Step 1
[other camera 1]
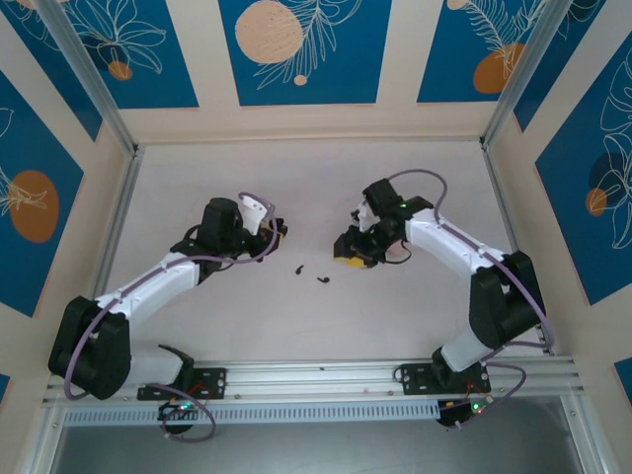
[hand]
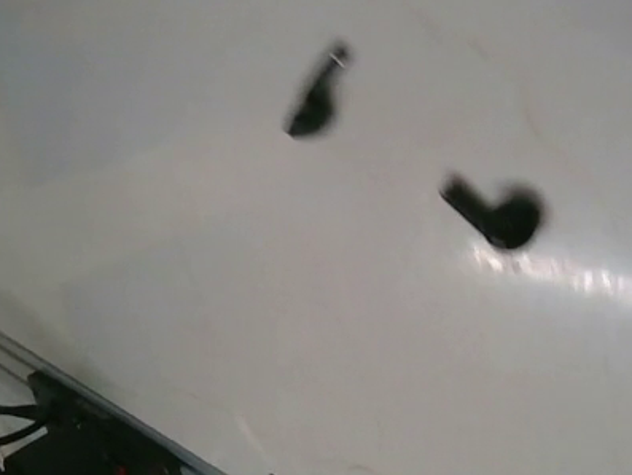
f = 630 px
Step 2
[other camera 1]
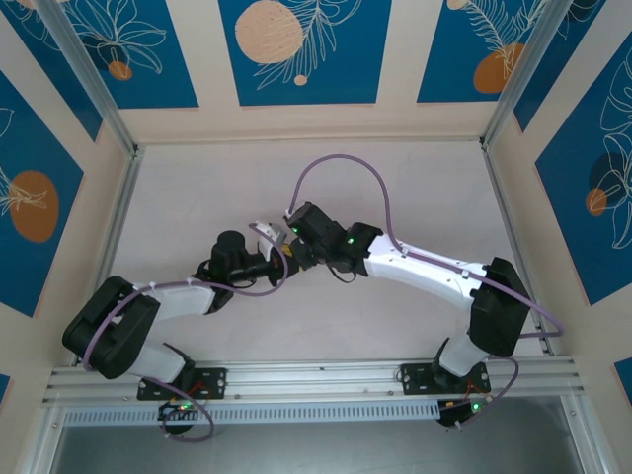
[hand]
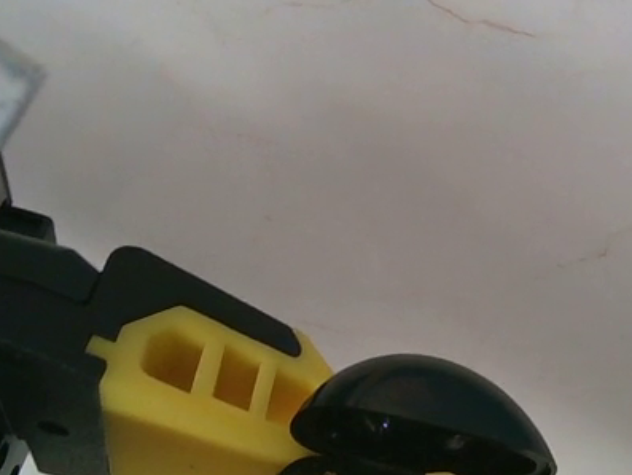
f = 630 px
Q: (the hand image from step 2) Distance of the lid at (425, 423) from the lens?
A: 3.8 inches.
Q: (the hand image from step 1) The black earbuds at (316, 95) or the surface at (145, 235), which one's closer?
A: The black earbuds at (316, 95).
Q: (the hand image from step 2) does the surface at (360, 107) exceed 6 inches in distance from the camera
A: Yes.
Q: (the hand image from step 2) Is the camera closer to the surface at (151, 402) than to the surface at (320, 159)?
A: Yes.
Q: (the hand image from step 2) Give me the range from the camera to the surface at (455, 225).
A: 10.5 inches.
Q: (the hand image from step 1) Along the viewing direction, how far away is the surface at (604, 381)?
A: 7.1 inches.
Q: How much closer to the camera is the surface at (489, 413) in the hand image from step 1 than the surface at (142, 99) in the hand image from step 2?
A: 3.4 inches.
